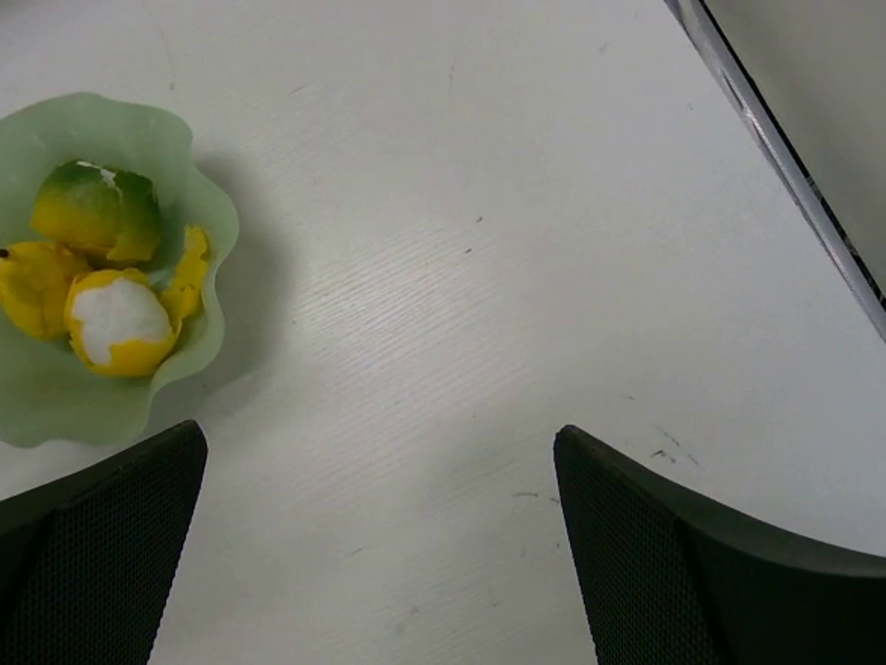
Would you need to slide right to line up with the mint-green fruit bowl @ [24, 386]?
no
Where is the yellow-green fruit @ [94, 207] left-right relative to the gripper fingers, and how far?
left 186 mm
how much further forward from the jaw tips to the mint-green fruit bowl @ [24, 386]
around 154 mm
